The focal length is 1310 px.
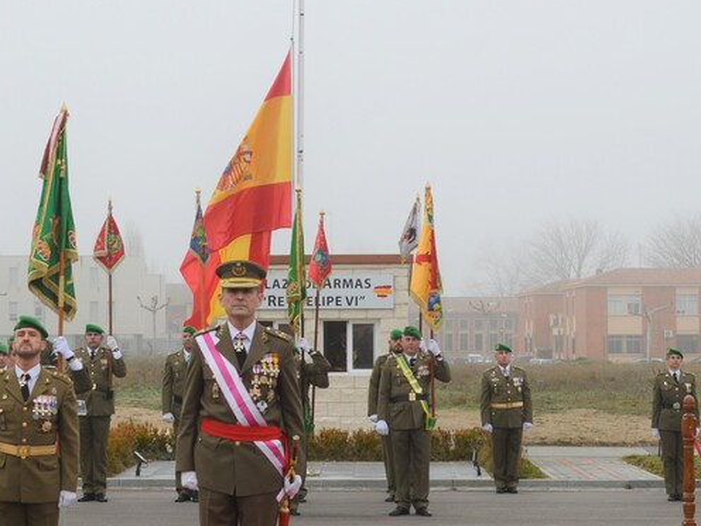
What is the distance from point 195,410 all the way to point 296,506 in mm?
8576

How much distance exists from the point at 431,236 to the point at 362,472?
12.0ft

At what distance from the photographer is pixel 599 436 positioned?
28.2 metres

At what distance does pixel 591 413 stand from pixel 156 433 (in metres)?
18.6

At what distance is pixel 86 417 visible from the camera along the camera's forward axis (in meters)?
16.5

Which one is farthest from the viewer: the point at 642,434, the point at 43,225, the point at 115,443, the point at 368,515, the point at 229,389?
the point at 642,434

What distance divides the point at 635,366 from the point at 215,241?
60.9 m

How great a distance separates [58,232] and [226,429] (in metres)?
5.71

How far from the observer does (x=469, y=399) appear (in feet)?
134

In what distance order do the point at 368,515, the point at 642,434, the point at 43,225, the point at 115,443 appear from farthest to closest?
the point at 642,434, the point at 115,443, the point at 368,515, the point at 43,225

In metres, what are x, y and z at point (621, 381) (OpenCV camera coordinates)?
(11.50, 5.02, 55.74)

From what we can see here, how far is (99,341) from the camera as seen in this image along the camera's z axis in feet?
55.6

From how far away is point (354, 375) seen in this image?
2459 cm

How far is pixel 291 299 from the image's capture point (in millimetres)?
16478

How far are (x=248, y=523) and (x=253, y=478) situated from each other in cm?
24

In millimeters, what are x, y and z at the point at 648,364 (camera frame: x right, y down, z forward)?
(17472, 5938, 77006)

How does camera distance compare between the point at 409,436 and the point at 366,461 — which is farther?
the point at 366,461

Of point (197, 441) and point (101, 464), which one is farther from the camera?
point (101, 464)

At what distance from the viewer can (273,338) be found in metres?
6.99

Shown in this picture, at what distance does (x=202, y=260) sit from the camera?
16035 millimetres

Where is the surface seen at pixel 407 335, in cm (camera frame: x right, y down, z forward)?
(70, 89, 1606)

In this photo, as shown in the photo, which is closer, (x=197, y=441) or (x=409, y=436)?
(x=197, y=441)

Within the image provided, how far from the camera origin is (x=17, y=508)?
8.05 metres
